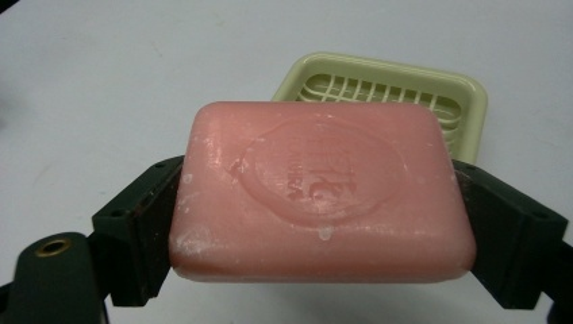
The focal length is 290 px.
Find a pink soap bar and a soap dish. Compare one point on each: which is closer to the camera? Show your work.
Pink soap bar: pixel (319, 197), depth ≈ 7.2 cm
Soap dish: pixel (329, 77), depth ≈ 21.5 cm
Compare the depths: 7.2 < 21.5
Closer to the camera: pink soap bar
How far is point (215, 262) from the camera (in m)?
0.066
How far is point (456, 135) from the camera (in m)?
0.167
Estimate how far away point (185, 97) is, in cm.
26.0
